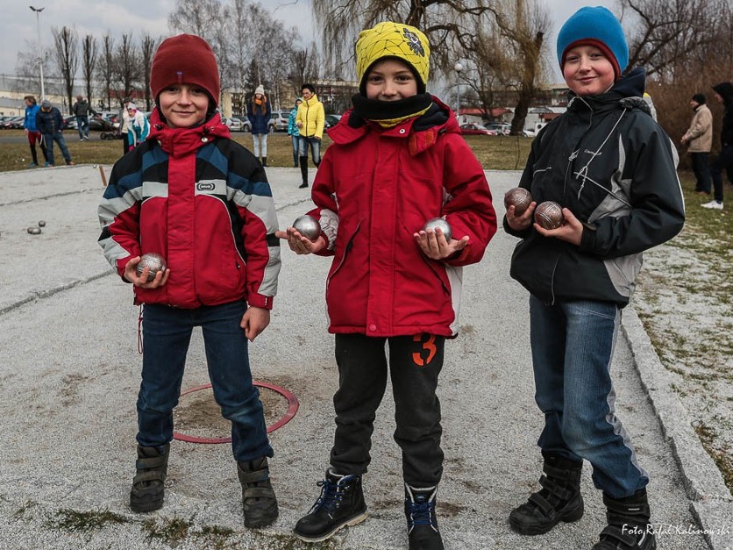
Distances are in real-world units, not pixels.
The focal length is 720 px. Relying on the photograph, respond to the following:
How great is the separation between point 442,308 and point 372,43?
101cm

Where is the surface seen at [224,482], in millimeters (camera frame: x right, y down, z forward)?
(-627, 916, 3175)

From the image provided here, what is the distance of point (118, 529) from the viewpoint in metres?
2.81

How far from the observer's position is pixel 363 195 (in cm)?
270

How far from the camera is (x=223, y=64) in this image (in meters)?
51.4

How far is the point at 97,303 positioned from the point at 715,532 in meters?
4.88

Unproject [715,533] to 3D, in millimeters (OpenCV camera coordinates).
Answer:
(1343, 994, 2751)

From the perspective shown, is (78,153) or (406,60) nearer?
(406,60)

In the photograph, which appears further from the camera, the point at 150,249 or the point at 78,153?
the point at 78,153

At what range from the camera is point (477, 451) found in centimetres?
349

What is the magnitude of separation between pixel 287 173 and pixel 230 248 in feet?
45.9

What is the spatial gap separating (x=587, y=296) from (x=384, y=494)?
125 centimetres

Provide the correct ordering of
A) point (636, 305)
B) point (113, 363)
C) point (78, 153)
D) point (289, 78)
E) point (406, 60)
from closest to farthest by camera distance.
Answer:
point (406, 60)
point (113, 363)
point (636, 305)
point (78, 153)
point (289, 78)

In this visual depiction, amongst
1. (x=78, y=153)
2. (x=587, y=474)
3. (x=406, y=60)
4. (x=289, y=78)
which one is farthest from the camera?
(x=289, y=78)

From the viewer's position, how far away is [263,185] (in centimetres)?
290

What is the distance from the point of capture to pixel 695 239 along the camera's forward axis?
9.46 m

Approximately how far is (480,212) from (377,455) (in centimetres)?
138

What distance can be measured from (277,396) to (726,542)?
2.38m

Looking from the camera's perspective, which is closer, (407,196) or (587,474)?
(407,196)

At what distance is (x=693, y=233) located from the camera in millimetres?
9934

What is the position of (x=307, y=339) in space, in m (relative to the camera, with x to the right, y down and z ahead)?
(-0.43, 0.46, 5.17)

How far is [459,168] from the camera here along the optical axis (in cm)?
266

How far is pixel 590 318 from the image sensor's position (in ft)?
8.43
